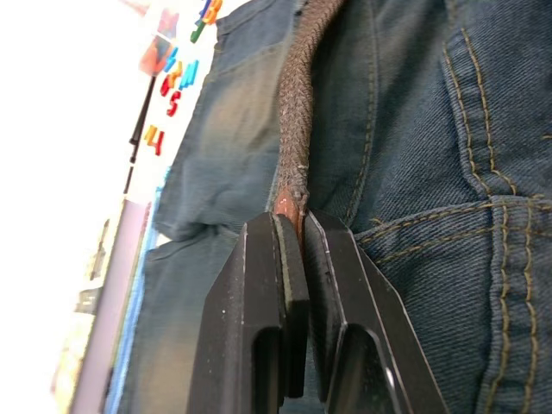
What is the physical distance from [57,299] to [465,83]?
566mm

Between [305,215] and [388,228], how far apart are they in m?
0.024

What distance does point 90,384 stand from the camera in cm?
34.5

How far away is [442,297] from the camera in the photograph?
8.1 centimetres

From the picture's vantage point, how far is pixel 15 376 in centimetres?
43.8

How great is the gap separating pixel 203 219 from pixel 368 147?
0.608 feet

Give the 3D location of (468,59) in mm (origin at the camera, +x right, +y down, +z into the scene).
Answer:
(62, -46, 105)

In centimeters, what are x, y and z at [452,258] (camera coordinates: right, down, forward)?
(4.4, 1.3, 8.2)

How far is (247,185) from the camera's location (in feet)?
0.843

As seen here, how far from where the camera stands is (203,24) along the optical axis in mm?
528

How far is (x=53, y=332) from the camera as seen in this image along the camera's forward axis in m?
0.474

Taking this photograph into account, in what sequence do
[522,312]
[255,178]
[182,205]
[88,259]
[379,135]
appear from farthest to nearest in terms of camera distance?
[88,259], [182,205], [255,178], [379,135], [522,312]

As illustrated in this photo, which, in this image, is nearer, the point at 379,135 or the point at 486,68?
the point at 486,68

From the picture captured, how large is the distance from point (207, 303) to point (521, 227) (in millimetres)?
73

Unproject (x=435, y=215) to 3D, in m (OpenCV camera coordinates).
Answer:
(0.043, 0.003, 0.088)

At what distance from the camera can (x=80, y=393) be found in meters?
0.339

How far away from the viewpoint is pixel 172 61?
610 mm

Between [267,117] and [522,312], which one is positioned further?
[267,117]

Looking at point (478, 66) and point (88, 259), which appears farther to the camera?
point (88, 259)

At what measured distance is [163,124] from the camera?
1.770 feet

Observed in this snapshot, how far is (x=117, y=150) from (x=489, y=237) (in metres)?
0.629

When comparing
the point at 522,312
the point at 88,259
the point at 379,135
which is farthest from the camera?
the point at 88,259

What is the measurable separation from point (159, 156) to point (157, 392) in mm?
328
